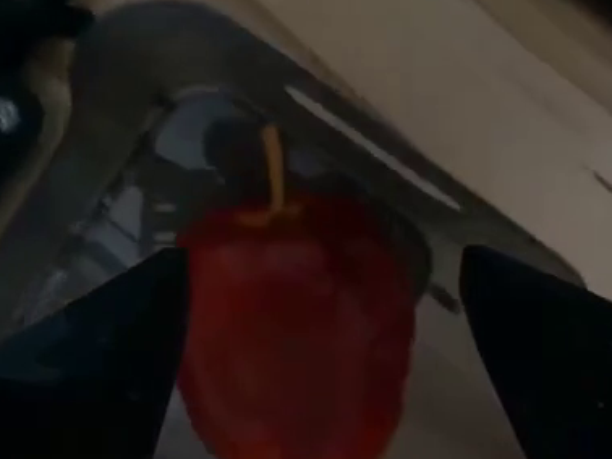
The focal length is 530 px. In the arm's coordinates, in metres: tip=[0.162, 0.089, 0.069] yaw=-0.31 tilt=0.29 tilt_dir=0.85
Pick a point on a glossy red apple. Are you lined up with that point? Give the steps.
Glossy red apple: pixel (297, 320)
Where the gripper would land: (315, 247)
Gap right in the picture ≈ -0.005 m
Gap up in the picture ≈ -0.018 m
Picture right, in the arm's axes = (cos(yaw), sin(yaw)) = (cos(-0.31), sin(-0.31)) = (0.952, -0.305)
Picture up, in the arm's axes = (-sin(yaw), cos(yaw)) = (0.305, 0.952)
Move = gap right × picture right + gap up × picture up = -0.005 × (0.952, -0.305) + (-0.018) × (0.305, 0.952) = (-0.010, -0.016) m
Target = tip + move = (0.162, 0.089) + (-0.010, -0.016) = (0.152, 0.073) m
Length of the move = √((-0.010)² + (-0.016)²) = 0.019 m
Lined up (within 0.02 m)? 0.019 < 0.02, so yes
